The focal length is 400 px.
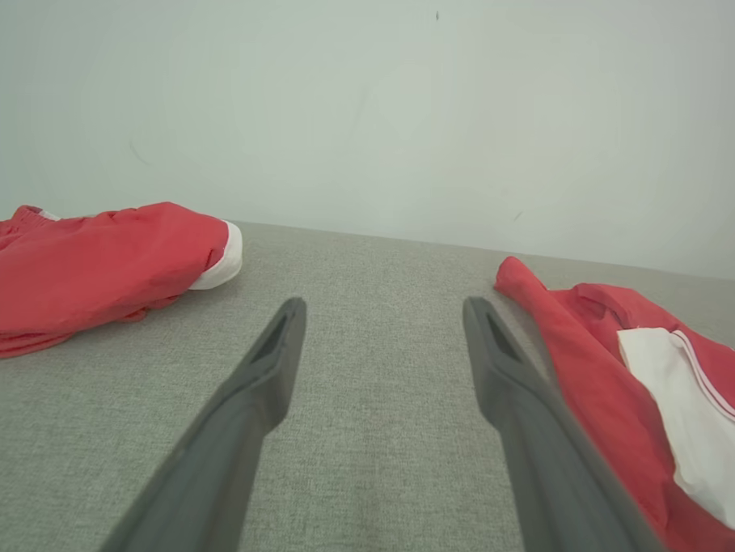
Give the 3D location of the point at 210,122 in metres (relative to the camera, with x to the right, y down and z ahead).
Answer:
(-0.220, -0.216, 0.568)

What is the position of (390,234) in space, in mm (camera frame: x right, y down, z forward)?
(40, -67, 638)

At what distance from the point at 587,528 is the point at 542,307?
10.08 inches

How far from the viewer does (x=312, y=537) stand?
6.52 inches

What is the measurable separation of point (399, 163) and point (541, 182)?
22.3cm

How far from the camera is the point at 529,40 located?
522 mm

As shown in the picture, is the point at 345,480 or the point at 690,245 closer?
the point at 345,480

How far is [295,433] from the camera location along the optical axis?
0.676 ft

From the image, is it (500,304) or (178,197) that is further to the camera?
(178,197)

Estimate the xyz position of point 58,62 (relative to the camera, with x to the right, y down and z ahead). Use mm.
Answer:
(-415, -287, 534)

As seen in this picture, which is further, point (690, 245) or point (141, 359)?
point (690, 245)

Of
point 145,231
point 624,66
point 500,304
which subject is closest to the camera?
point 145,231

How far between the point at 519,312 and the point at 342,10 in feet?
1.454

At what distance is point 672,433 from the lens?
19.2 centimetres

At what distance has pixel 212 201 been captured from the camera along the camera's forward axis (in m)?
0.616

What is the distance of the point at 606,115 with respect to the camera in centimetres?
56.0

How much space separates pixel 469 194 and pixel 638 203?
0.911 ft

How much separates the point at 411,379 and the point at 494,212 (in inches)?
17.58

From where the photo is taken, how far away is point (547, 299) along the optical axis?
0.290 metres

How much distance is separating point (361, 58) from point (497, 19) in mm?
184

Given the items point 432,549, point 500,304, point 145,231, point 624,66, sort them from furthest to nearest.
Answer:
point 624,66 > point 500,304 > point 145,231 > point 432,549

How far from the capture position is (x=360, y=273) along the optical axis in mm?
359

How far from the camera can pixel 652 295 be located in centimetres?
40.1
